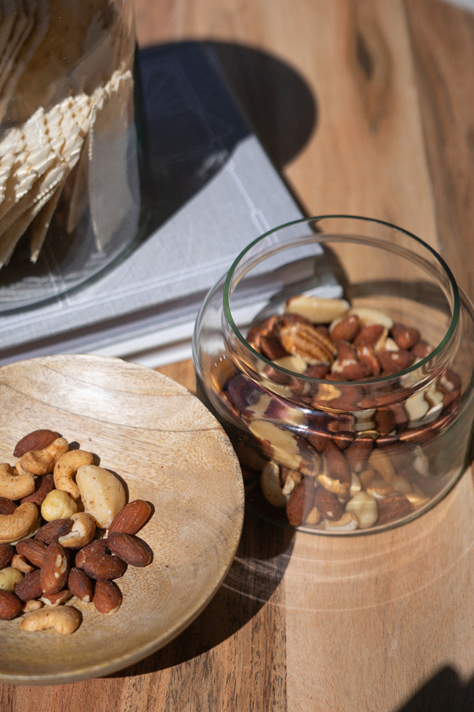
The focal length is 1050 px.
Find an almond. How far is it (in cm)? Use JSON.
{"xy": [300, 501], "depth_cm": 47.4}
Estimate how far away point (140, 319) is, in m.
0.549
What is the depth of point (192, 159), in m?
0.617
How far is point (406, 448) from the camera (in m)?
0.473
